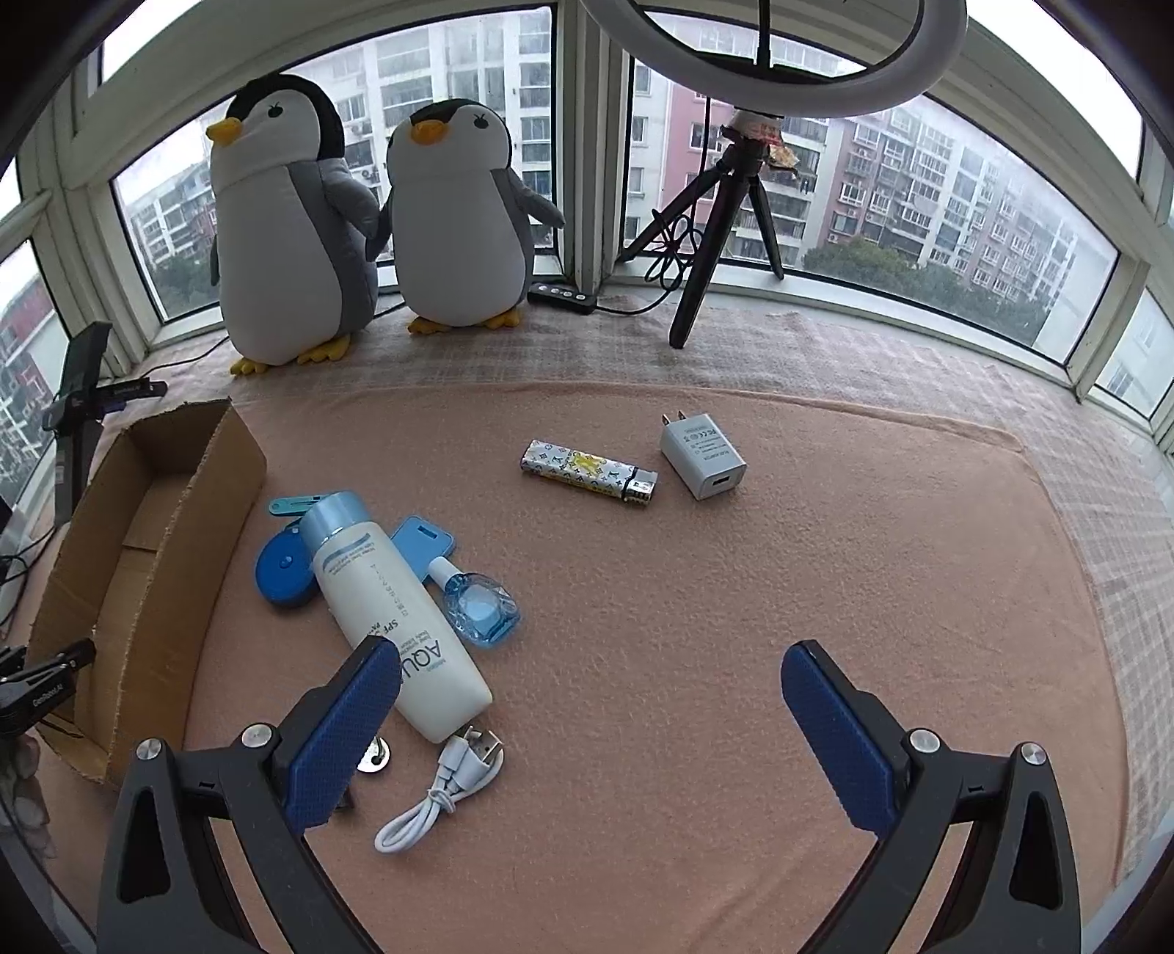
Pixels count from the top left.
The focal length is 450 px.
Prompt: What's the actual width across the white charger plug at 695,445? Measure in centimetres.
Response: ~5.3cm

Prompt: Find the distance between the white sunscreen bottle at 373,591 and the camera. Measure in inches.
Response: ~7.7in

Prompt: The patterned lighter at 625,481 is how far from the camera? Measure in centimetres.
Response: ~26.5cm

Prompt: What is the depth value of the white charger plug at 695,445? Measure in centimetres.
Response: ~26.7cm

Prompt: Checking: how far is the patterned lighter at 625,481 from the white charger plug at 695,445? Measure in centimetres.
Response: ~4.8cm

